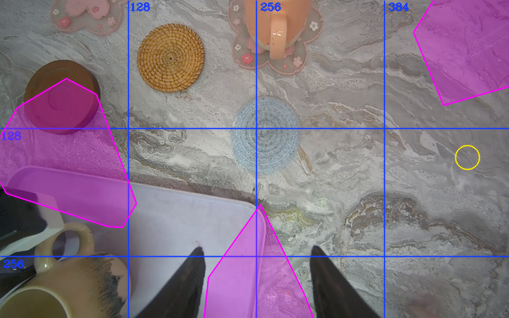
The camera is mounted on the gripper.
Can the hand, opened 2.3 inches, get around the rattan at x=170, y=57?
No.
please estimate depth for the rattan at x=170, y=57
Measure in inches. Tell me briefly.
I'd estimate 11.2 inches.
